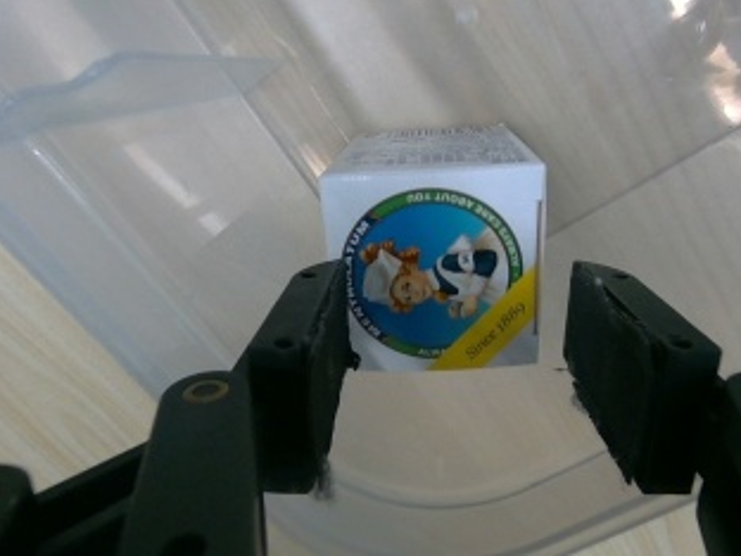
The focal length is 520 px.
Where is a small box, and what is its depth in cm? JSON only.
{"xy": [431, 193], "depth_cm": 8.9}
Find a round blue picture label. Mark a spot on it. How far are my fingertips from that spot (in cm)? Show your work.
Where the fingertips would meet: pixel (455, 300), depth ≈ 11.2 cm
Round blue picture label: pixel (431, 253), depth ≈ 9.1 cm
Ahead = object depth - fingertip depth = 9.1 - 11.2 = -2.1 cm
Right of the fingertips ≈ -0.6 cm
Down from the fingertips ≈ -1.0 cm
Total distance = √(ahead² + right² + down²) = √((-2.1)² + (-0.6)² + (-1.0)²) = 2.4 cm
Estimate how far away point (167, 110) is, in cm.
16.0
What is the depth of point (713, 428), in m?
0.070
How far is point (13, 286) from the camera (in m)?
0.183
